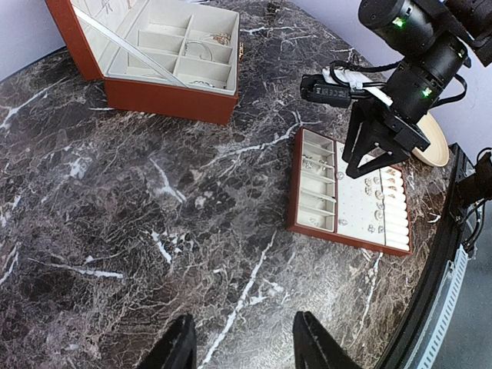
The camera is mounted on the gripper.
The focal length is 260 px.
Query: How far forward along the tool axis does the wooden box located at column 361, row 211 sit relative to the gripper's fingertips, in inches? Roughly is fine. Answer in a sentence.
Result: Along the tool axis, the wooden box located at column 361, row 211 sits beyond the tool tip by 9 in.
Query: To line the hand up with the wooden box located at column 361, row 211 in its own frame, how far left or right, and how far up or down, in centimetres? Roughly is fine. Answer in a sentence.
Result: The alignment correction needed for the wooden box located at column 361, row 211 in the gripper's own frame is 17 cm to the right and 9 cm down.
